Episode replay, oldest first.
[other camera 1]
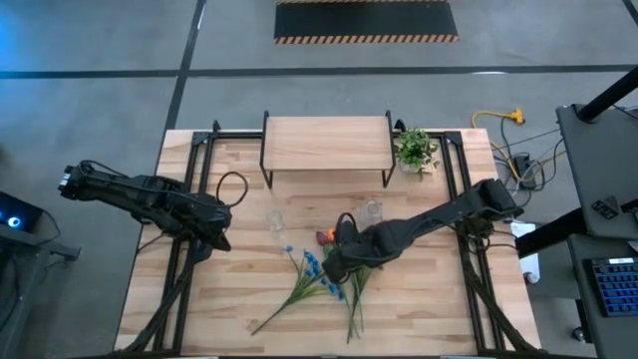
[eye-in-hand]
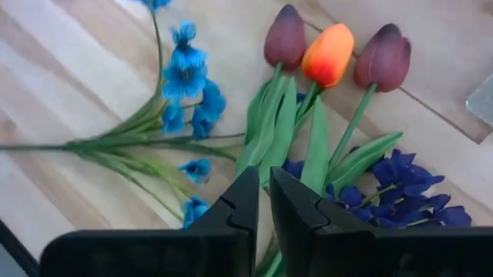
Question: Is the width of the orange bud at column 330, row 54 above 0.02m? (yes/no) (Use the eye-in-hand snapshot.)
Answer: Yes

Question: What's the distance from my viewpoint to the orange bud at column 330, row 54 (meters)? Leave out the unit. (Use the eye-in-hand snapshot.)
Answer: 0.181

